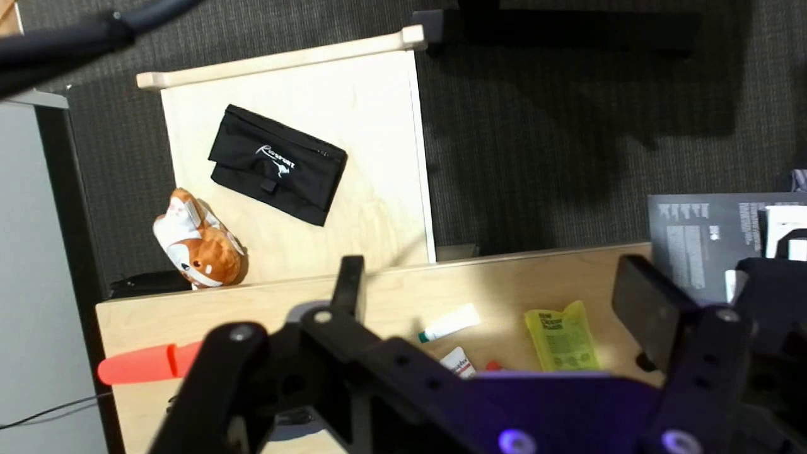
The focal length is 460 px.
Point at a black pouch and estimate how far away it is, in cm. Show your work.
Location: (278, 166)
Edges: (215, 140), (335, 189)
Size in pixels = √((335 - 215)² + (189 - 140)²) = 130 px
Real size ≈ 16.7 cm
Depth = focal length · real size / size in pixels = 460 · 16.7 / 130 = 59.1 cm
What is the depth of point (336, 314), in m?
0.117
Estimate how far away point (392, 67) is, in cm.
56.4
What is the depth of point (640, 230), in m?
1.188
